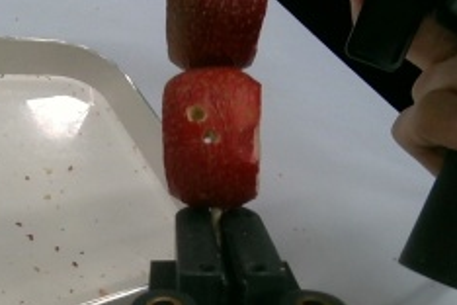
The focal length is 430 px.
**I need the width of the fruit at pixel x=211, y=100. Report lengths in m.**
0.020 m

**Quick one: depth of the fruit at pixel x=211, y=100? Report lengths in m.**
0.086 m

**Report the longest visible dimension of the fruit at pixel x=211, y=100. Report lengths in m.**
0.029 m

